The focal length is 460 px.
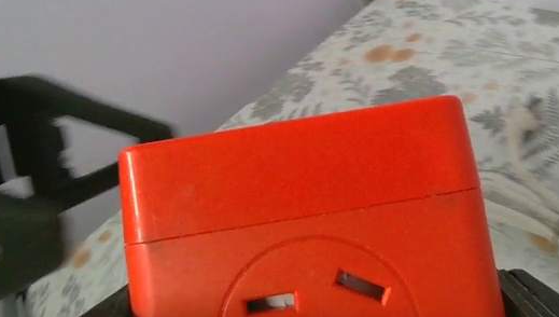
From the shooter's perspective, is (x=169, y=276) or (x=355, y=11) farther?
(x=355, y=11)

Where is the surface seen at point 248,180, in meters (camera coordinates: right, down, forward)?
(-0.005, 0.003, 0.076)

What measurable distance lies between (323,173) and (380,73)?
555 mm

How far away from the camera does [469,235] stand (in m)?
0.074

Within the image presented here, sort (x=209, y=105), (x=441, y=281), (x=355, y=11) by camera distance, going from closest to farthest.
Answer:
(x=441, y=281) < (x=209, y=105) < (x=355, y=11)

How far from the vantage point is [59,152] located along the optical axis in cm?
22.5

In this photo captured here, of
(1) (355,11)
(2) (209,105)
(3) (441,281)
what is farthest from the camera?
(1) (355,11)

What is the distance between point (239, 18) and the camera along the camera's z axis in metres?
0.706

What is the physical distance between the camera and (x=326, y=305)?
2.95 inches

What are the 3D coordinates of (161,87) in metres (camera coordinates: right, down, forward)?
(-0.171, -0.104, 0.691)

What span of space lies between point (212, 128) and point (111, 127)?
54.8 cm

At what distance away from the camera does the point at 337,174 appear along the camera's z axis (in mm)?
75

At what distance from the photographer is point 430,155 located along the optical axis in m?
0.075

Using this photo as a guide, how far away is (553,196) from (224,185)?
1.139ft

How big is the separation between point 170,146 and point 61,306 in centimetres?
59.9

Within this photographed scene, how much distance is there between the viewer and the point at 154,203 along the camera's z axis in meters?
0.077

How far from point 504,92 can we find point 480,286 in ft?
1.529

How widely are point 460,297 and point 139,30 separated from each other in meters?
0.643

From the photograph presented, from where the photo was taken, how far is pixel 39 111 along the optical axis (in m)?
0.214

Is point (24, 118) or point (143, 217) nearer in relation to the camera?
point (143, 217)

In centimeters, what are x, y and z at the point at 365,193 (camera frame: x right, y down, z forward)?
(1.4, 0.6, 7.5)

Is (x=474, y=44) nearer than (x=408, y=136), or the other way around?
(x=408, y=136)

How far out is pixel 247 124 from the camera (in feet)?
2.211
